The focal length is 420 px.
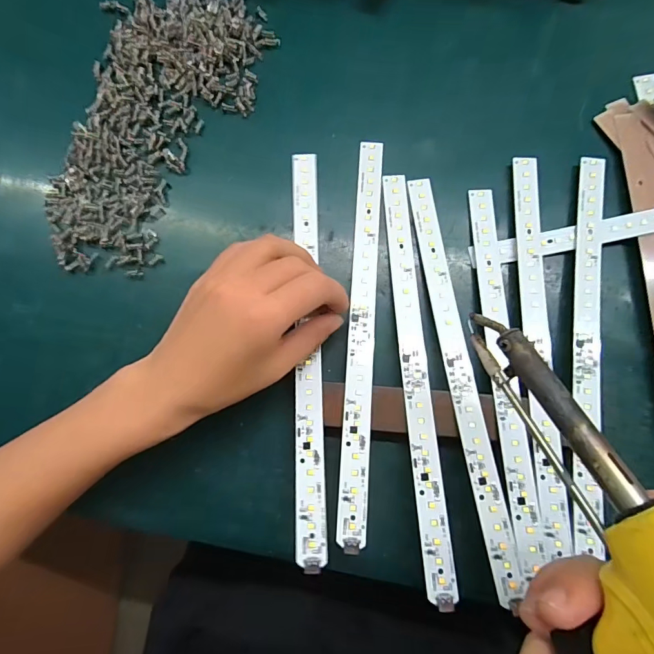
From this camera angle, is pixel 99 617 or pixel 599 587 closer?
pixel 599 587

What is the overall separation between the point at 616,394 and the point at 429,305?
144mm

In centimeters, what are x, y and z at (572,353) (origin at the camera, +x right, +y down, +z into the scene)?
(16.6, 1.8, 28.6)

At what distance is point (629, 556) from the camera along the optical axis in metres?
0.15

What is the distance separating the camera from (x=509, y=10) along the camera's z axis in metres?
0.35

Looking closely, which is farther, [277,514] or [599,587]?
[277,514]

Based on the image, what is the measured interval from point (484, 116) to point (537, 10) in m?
0.11

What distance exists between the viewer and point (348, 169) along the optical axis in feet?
1.06

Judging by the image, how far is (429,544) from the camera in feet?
0.81

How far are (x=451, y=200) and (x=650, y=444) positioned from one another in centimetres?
21.8

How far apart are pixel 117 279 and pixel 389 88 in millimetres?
258

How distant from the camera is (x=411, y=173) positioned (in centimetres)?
32.4

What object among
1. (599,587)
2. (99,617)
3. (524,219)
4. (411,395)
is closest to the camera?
(599,587)

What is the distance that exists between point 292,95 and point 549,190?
21.2cm

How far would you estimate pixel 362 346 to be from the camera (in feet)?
0.94

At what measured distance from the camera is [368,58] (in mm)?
341

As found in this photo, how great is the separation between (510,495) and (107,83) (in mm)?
420

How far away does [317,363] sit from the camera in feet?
0.93

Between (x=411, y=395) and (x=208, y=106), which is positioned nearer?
(x=411, y=395)

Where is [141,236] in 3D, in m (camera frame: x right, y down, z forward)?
(-0.139, -0.068, 0.318)

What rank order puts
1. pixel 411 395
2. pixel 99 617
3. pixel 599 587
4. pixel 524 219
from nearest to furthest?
pixel 599 587
pixel 411 395
pixel 524 219
pixel 99 617

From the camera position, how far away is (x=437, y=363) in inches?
11.20

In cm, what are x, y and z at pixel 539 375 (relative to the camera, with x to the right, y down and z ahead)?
(9.5, 2.2, 18.9)
